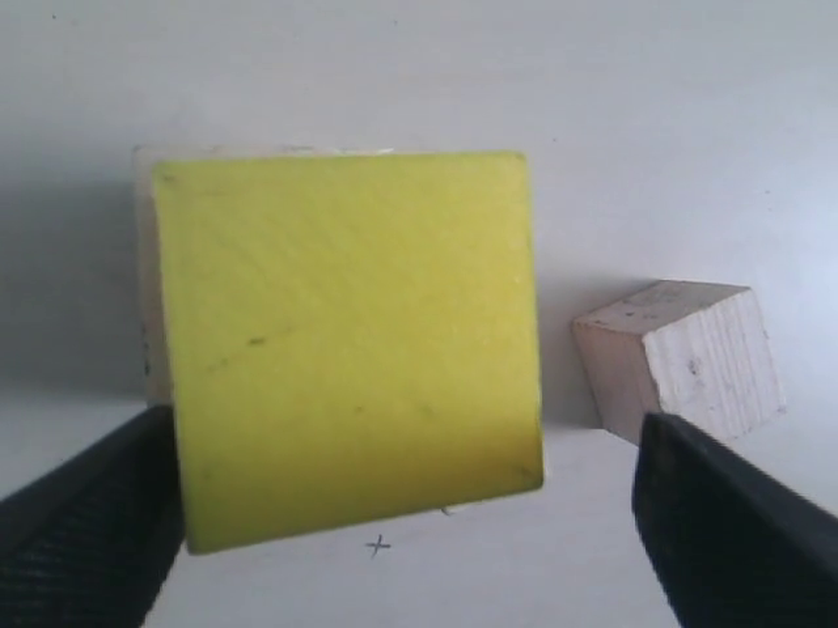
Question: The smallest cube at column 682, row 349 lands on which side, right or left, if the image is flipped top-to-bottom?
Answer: right

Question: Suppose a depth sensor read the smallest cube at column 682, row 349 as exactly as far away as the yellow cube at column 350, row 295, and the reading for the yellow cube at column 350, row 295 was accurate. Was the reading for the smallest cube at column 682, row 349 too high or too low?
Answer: too low

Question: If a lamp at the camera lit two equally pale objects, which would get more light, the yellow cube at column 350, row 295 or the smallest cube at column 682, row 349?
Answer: the yellow cube

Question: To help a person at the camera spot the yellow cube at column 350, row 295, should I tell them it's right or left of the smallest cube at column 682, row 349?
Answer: left

